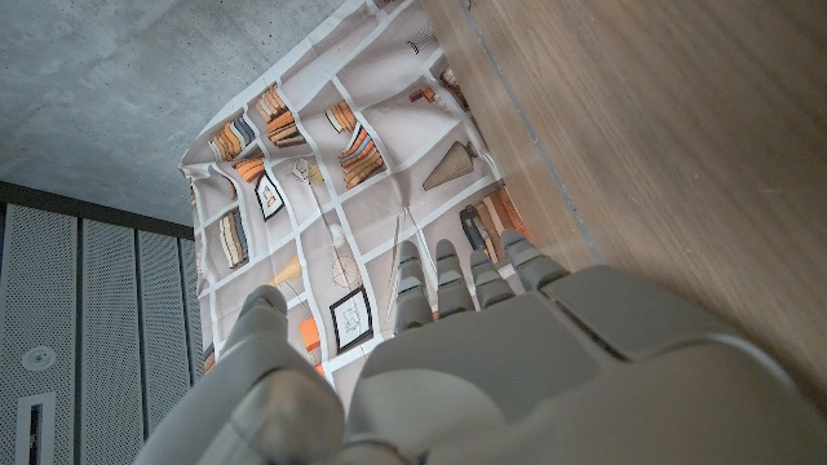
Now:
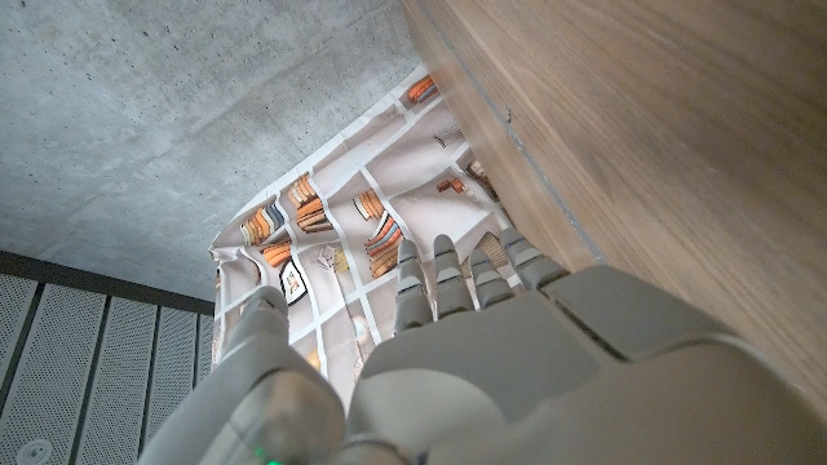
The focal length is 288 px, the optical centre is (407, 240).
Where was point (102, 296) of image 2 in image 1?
[73, 218]
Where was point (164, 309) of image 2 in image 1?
[142, 233]
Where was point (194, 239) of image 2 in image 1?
[161, 159]
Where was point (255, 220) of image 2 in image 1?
[224, 135]
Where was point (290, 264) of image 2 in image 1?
[264, 178]
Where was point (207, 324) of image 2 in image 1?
[188, 248]
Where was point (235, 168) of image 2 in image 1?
[195, 77]
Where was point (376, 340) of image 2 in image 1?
[352, 244]
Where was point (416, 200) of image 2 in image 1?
[388, 111]
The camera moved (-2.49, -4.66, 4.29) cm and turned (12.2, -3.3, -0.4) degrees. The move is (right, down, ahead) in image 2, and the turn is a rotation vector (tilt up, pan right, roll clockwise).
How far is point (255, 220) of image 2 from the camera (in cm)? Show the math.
Match in image 1: (224, 135)
Lens distortion: small, but non-square pixels can throw off triangulation
Depth ≈ 96.8 cm
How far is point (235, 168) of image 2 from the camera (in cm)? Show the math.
Match in image 1: (195, 77)
Lens distortion: small, but non-square pixels can throw off triangulation
Depth ≈ 102.4 cm
